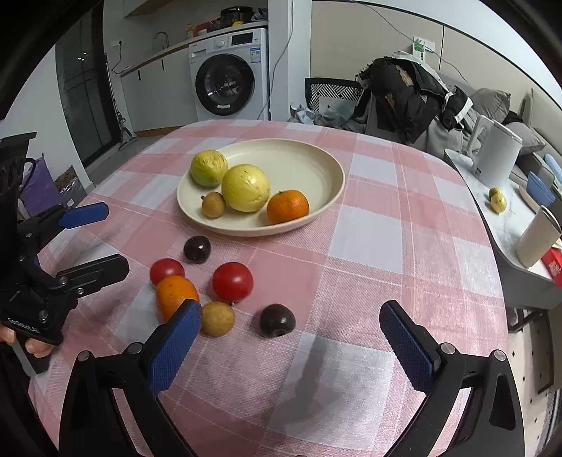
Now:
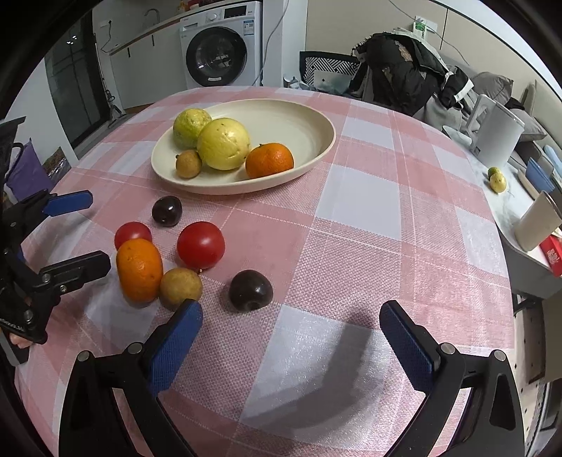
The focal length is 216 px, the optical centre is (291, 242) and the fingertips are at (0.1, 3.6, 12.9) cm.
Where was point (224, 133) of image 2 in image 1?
[248, 180]
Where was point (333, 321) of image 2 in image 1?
[345, 344]
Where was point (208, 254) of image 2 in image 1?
[239, 290]
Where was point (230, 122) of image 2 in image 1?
[252, 169]
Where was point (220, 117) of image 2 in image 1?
[238, 159]
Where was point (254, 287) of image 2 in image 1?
[280, 318]
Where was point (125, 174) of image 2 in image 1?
[149, 208]
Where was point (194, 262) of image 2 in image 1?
[227, 296]
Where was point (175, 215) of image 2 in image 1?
[205, 253]
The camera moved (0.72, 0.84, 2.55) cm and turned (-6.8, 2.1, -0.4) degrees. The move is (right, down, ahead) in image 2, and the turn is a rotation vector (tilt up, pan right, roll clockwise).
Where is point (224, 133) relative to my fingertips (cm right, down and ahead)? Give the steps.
Match in image 1: (248, 180)
Lens distortion: too large to triangulate
Estimated depth ≈ 14.4 cm
Right of the camera ≈ -5.1 cm
Down from the camera ≈ -8.4 cm
From the fingertips = (right, down, depth) - fingertips = (-5.1, -8.4, 14.4) - (0.1, 3.6, 12.9) = (-5.2, -12.0, 1.5) cm
If I closed now, would that point be between the fingertips? no
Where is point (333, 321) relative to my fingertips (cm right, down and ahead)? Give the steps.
Match in image 1: (345, 344)
Lens distortion: too large to triangulate
Estimated depth ≈ 11.1 cm
Right of the camera ≈ 2.3 cm
Down from the camera ≈ 4.3 cm
From the fingertips = (right, down, depth) - fingertips = (2.3, 4.3, 11.1) - (0.1, 3.6, 12.9) = (2.2, 0.7, -1.8) cm
If I closed now, would that point be between the fingertips? maybe
